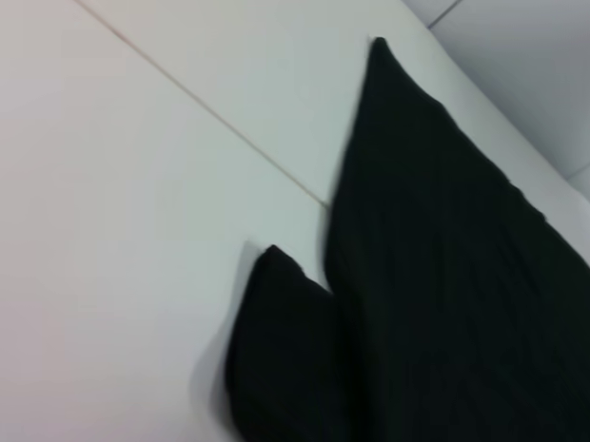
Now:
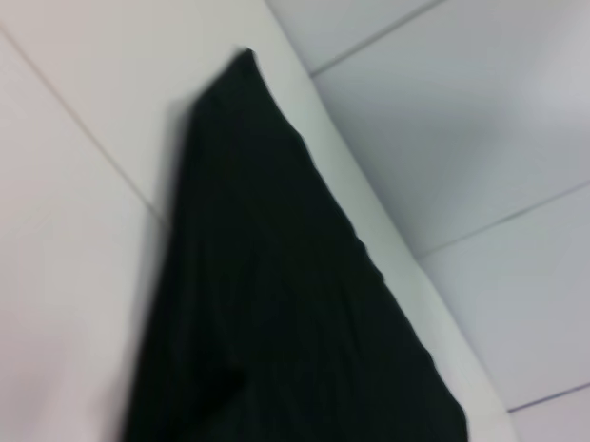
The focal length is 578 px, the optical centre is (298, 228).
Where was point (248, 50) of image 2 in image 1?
[379, 39]
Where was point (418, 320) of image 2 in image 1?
[584, 246]
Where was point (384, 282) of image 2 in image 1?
[547, 221]
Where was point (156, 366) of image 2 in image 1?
[405, 362]
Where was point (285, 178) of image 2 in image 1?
[438, 153]
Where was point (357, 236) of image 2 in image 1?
[510, 182]
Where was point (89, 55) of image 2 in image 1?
[282, 116]
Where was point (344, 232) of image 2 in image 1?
[498, 184]
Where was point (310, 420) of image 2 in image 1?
[519, 374]
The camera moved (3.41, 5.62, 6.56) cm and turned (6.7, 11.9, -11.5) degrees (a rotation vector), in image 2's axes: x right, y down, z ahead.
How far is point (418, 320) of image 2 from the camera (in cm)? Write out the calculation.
In image 1: (584, 246)
Lens distortion: small
Corrected for the turn = (584, 246) rotated by (-6.7, -11.9, 11.5) degrees = (435, 352)
Shift in y = 352 - 320 = 32 px
Pixels from centre = 352 - 228 = 124 px
Depth = (focal length * move down - pixels from centre * move ahead) / shift = (578 * 5.62 - 124 * 6.56) / 32 = (3248.36 - 813.44) / 32 = 2434.92 / 32 = 76.1 cm
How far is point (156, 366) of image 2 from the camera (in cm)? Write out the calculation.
In image 1: (405, 362)
Lens distortion: small
Corrected for the turn = (405, 362) rotated by (-6.7, -11.9, 11.5) degrees = (250, 440)
Shift in x = 250 - 156 = 94 px
Pixels from centre = 250 - 298 = -48 px
Depth = (focal length * move right - pixels from centre * move ahead) / shift = (578 * 3.41 - (-48) * 6.56) / 94 = (1970.98 - (-314.88)) / 94 = 2285.86 / 94 = 24.3 cm
